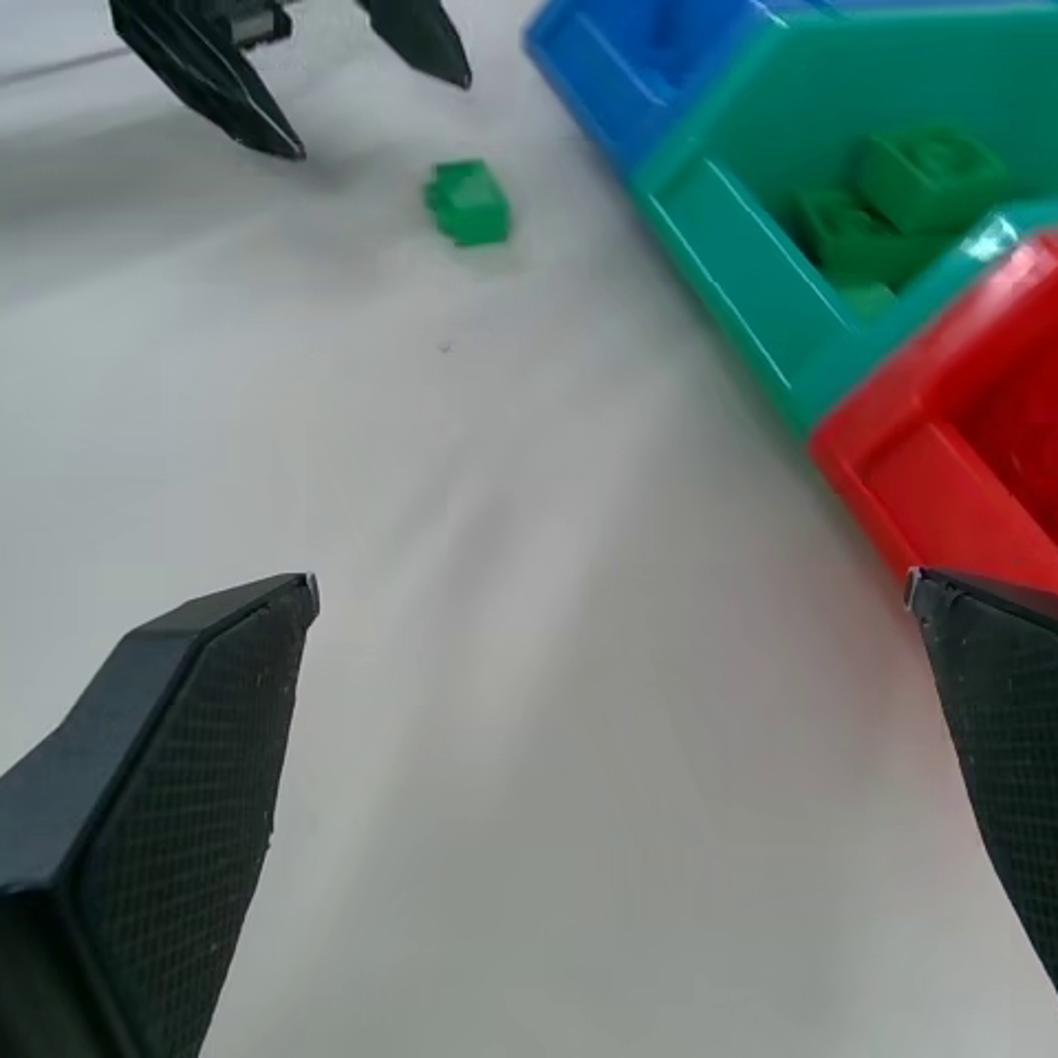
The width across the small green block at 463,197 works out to 2.8cm.
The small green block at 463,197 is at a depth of 29.6cm.
